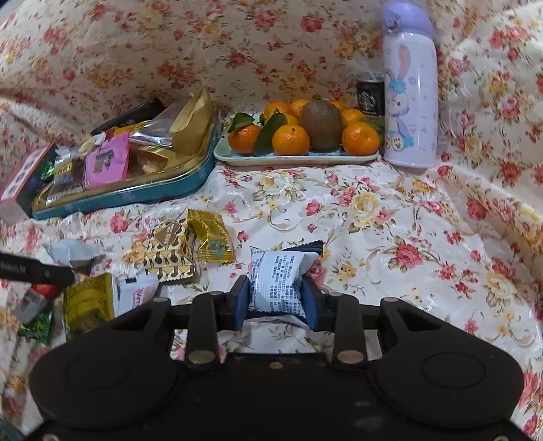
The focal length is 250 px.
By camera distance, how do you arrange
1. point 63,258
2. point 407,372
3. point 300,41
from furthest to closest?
point 300,41 → point 63,258 → point 407,372

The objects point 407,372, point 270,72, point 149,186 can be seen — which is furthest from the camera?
point 270,72

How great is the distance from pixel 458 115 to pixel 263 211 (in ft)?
0.849

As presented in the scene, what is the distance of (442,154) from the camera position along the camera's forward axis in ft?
0.871

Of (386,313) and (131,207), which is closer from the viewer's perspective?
(386,313)

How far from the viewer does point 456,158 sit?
0.244 metres

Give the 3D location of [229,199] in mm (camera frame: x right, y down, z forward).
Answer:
(-44, -22, 227)

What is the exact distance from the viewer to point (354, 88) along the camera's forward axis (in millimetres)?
317

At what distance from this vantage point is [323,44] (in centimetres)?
26.5

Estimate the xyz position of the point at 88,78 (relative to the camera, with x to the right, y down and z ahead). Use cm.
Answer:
(-30.6, -23.3, 26.9)

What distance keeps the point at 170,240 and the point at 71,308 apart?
0.102 metres

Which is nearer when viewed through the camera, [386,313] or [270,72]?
[386,313]

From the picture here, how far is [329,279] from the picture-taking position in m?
0.170

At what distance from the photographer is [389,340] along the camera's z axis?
0.231ft

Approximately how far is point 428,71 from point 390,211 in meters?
0.163

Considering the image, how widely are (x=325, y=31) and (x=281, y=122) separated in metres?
0.142

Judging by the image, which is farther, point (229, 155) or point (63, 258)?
point (229, 155)

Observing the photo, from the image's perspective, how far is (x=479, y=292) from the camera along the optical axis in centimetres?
13.9

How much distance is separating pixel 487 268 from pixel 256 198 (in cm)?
21.8

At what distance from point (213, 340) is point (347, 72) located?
35.6 centimetres

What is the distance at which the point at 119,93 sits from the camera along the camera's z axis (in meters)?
0.319

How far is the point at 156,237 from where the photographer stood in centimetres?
18.9

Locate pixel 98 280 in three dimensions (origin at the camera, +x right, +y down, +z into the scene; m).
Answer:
(-0.145, 0.045, 0.162)
